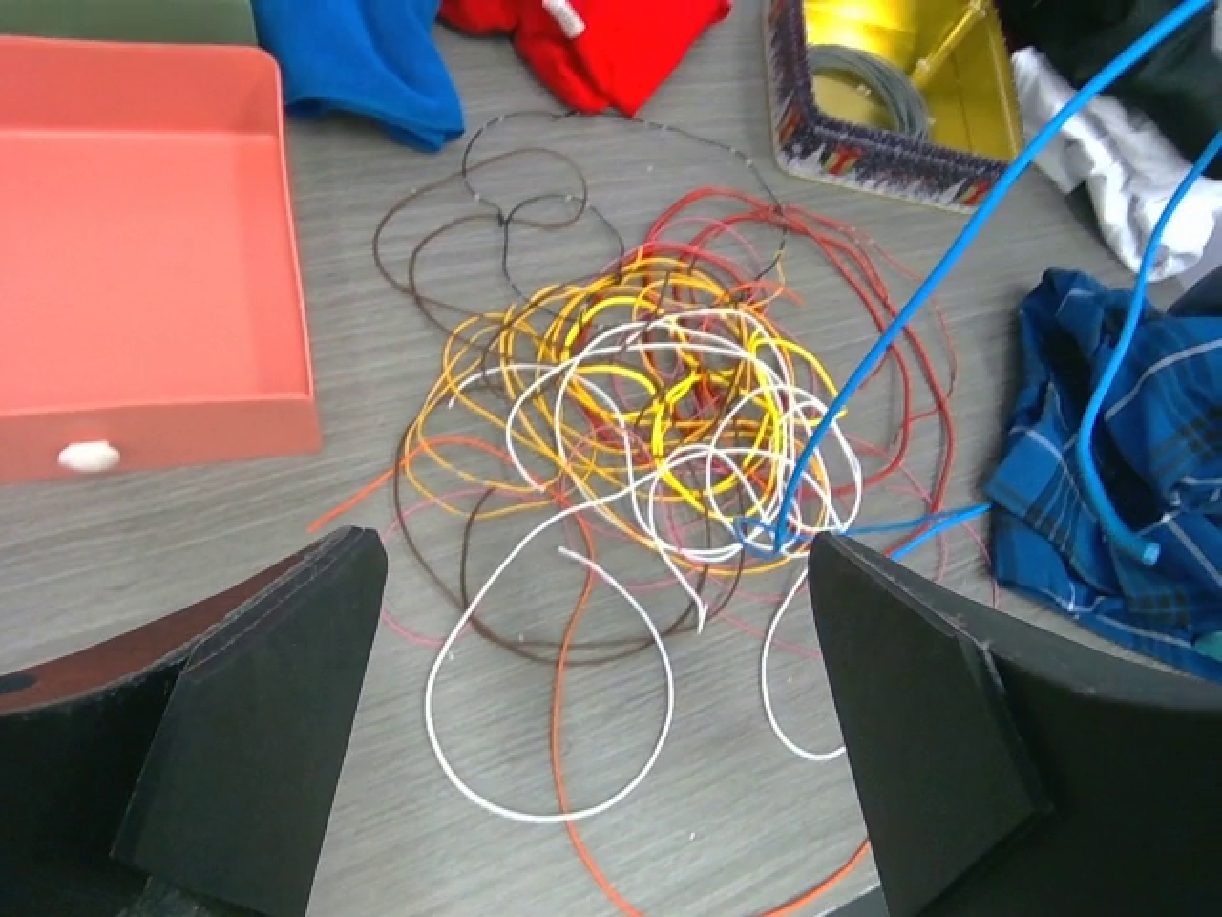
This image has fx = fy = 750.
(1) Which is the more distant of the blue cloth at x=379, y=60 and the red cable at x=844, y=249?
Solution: The red cable.
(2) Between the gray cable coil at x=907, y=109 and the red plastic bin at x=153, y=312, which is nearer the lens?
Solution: The red plastic bin.
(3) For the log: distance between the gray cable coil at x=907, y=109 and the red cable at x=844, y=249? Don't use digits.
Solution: Six inches.
